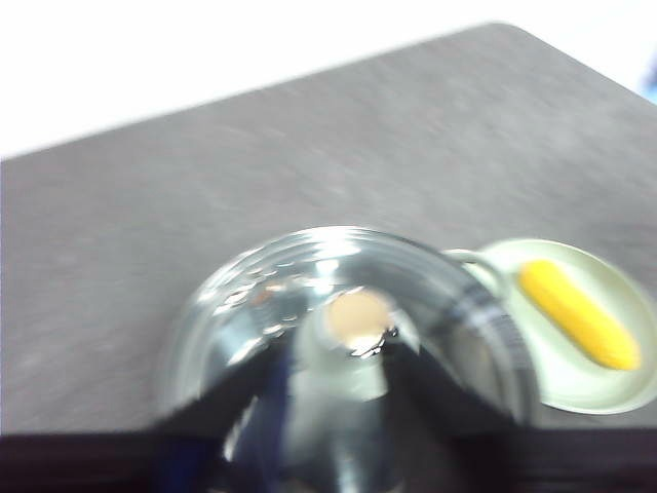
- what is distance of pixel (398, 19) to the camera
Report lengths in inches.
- 32.8 inches
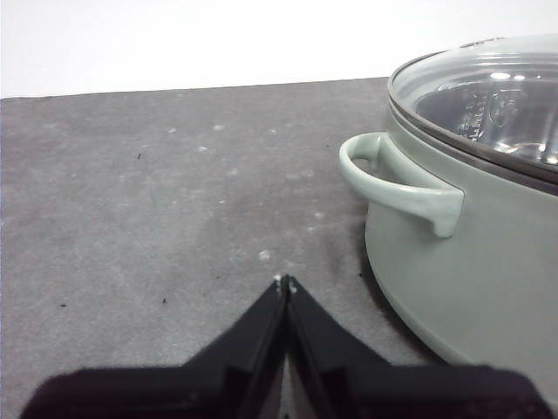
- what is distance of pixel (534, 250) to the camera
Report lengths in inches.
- 6.1 inches
